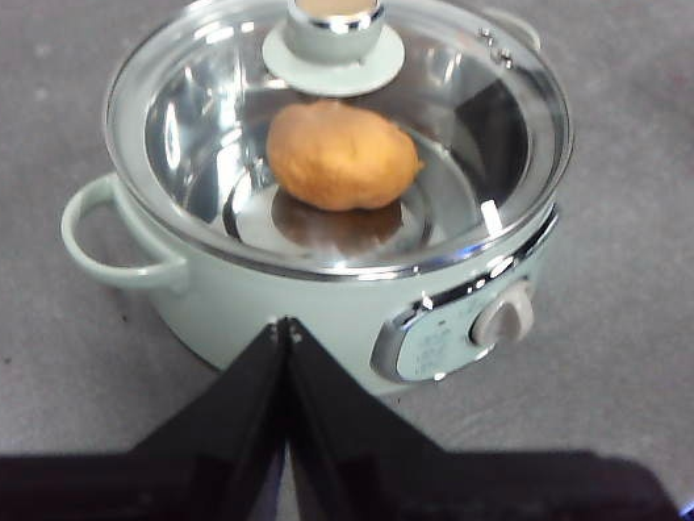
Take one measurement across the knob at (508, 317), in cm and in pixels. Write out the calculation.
Physical size ≈ 3.3 cm
Edges: (481, 345), (529, 298)
Size in the image = sqrt((529 - 481)^2 + (345 - 298)^2) = 67 px
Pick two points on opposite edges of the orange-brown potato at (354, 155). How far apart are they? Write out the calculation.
Physical size ≈ 9.4 cm
Edges: (267, 155), (417, 155)
Size in the image = 417 - 267 = 150 px
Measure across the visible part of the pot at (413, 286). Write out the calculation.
Physical size ≈ 22.4 cm
Edges: (105, 137), (555, 224)
Size in the image = sqrt((555 - 105)^2 + (224 - 137)^2) = 458 px
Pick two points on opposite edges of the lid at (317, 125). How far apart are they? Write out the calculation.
Physical size ≈ 23.4 cm
Edges: (110, 91), (563, 167)
Size in the image = sqrt((563 - 110)^2 + (167 - 91)^2) = 459 px
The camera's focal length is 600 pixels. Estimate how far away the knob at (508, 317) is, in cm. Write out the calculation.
Distance = focal length * physical size / size in the image = 600 * 3.3 / 67 = 29.6 cm
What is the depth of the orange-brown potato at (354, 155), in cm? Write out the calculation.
Distance = focal length * physical size / size in the image = 600 * 9.4 / 150 = 37.6 cm
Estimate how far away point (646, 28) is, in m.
0.590
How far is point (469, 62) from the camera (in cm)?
36.5
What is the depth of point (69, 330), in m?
0.391
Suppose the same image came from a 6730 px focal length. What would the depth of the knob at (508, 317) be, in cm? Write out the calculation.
Distance = focal length * physical size / size in the image = 6730 * 3.3 / 67 = 331.5 cm
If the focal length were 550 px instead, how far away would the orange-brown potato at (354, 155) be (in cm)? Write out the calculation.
Distance = focal length * physical size / size in the image = 550 * 9.4 / 150 = 34.5 cm
